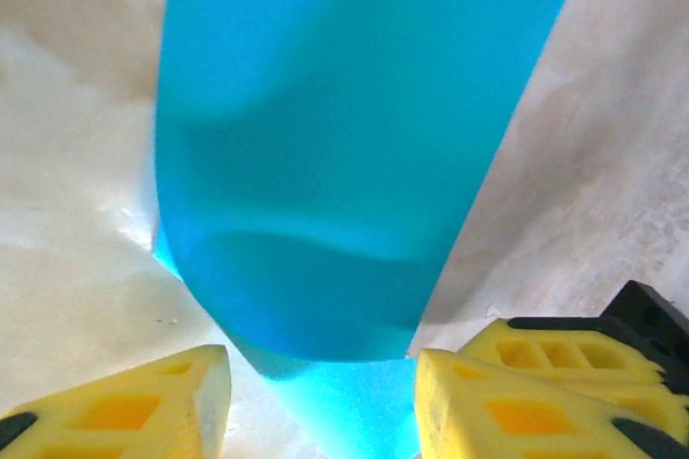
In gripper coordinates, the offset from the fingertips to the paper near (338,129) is zero centimetres right, four centimetres up and three centimetres forward.
